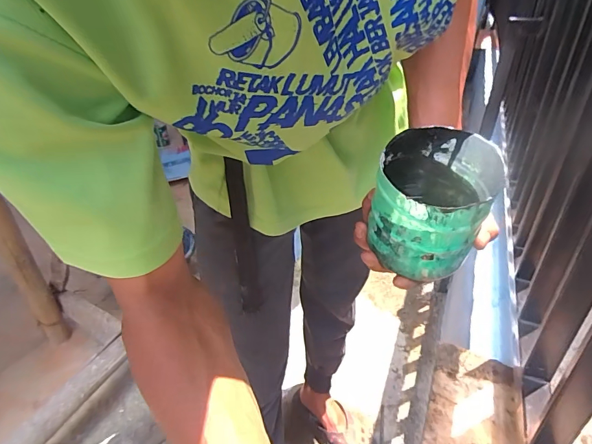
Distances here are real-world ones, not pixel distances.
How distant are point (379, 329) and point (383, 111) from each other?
3.368 feet

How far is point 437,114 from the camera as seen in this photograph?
43.3 cm

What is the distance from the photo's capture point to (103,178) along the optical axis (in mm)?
242

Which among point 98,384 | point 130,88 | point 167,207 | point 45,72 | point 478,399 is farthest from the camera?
point 98,384

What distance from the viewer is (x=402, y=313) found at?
1.35 metres

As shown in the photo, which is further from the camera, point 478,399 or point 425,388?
point 425,388

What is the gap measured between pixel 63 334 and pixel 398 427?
106.3 centimetres

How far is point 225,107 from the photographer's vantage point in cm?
27.0

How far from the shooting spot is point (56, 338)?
1.24 m

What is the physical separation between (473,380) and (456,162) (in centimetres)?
39.5

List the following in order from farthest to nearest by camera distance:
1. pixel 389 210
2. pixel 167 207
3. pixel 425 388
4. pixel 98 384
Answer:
pixel 425 388
pixel 98 384
pixel 389 210
pixel 167 207

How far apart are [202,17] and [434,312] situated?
4.359 ft

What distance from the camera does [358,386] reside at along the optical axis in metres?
1.26

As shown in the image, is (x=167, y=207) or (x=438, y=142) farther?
(x=438, y=142)

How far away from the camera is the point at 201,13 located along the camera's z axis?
0.21m

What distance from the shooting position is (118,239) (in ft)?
0.85

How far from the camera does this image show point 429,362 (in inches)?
46.19

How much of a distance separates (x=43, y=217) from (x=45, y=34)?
0.13m

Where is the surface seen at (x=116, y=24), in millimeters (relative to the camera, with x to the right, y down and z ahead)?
(-89, -98, 193)

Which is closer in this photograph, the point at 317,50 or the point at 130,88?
the point at 130,88

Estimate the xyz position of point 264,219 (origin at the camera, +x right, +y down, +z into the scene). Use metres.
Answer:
(-0.041, -0.003, 0.509)

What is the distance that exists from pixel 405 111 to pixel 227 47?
40.2 centimetres

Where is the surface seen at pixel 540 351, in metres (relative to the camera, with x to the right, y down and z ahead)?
(0.315, 0.167, 0.501)
